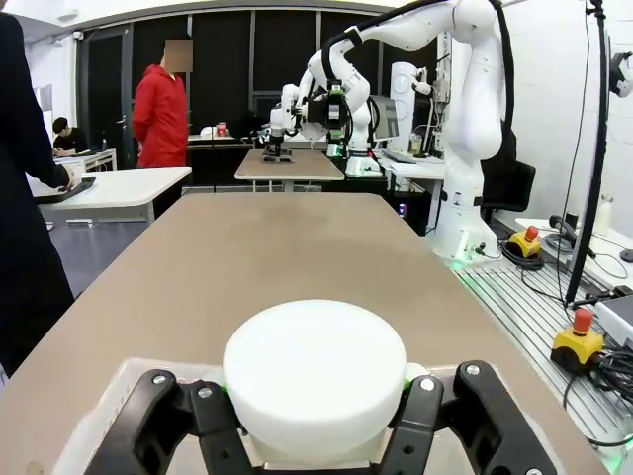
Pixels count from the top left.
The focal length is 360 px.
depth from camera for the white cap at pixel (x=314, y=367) roughly 9.4 centimetres
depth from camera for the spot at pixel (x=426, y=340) roughly 40.0 centimetres
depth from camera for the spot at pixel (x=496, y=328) roughly 42.1 centimetres
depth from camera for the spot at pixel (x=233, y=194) roughly 102.2 centimetres
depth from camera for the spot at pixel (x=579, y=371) roughly 48.2 centimetres
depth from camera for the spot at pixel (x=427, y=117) roughly 458.2 centimetres
